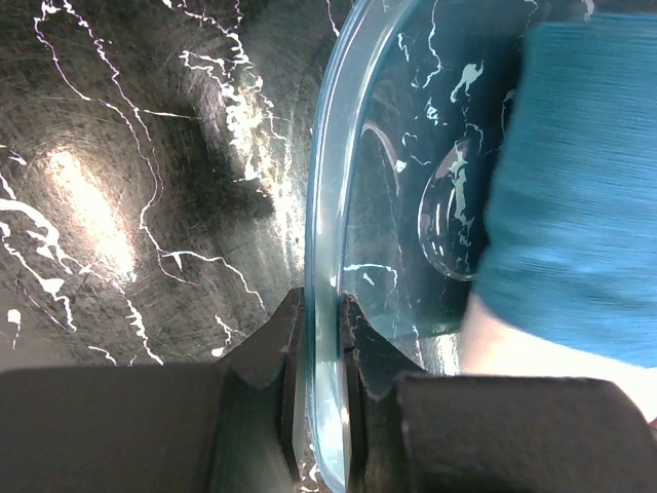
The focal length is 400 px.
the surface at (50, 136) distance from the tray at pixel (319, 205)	0.107 m
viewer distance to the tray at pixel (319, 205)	0.129 m
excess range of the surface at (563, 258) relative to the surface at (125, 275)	0.029 m
